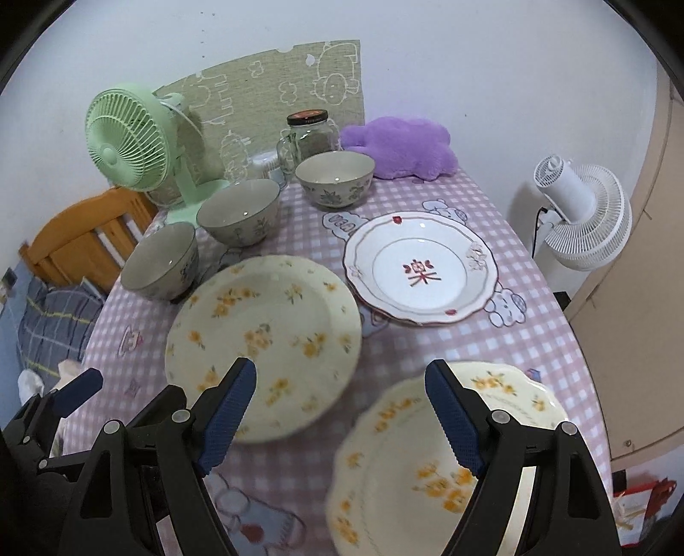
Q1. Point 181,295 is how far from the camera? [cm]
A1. approximately 32.8 cm

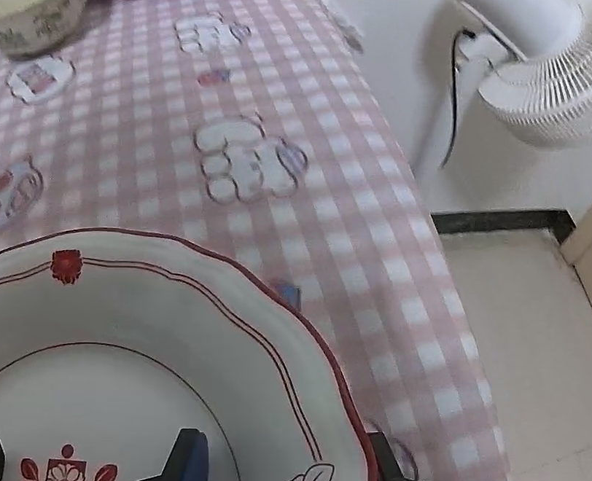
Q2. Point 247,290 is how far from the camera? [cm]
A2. approximately 12.7 cm

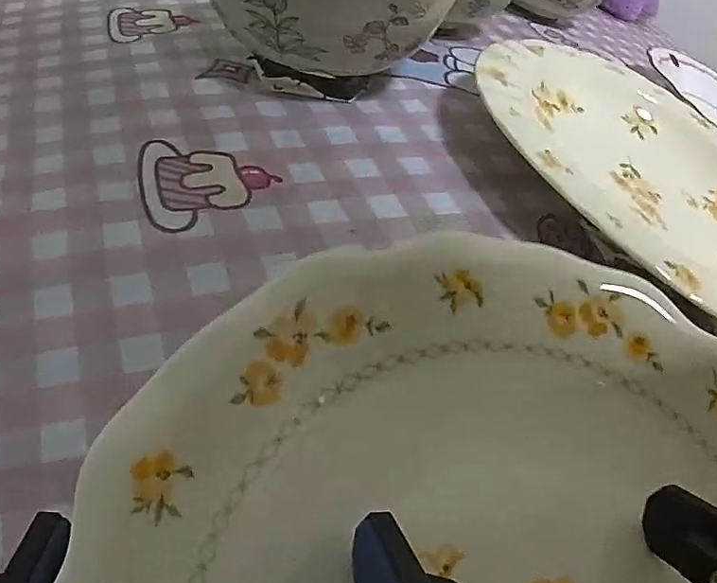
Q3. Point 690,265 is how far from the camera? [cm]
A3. approximately 19.4 cm

